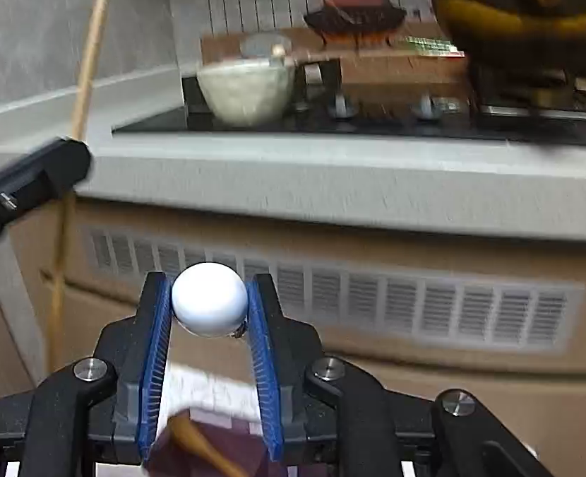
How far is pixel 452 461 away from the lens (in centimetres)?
6.3

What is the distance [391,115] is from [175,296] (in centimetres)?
42.4

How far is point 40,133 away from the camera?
60.7cm

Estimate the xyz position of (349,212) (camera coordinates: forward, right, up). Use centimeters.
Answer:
(36.2, 4.8, 2.1)

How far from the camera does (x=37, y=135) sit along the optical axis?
1.939ft

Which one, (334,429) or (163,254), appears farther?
(163,254)

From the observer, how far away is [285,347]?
0.309ft

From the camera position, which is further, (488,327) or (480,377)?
(480,377)

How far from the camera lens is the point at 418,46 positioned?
2.637 feet

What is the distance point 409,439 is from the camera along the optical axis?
75 millimetres

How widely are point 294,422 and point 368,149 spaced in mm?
315

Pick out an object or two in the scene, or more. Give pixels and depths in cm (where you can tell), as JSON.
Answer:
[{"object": "chopstick", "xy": [89, 61]}, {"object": "white round-ended utensil", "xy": [210, 298], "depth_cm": 11.3}]

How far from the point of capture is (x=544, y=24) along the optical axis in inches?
15.12

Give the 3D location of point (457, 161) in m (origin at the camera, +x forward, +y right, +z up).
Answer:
(0.318, 0.129, 0.055)

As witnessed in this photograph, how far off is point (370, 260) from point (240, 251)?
136 mm

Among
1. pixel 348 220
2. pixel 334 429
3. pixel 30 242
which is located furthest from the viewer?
pixel 30 242

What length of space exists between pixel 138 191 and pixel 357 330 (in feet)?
0.888

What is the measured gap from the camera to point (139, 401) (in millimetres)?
74
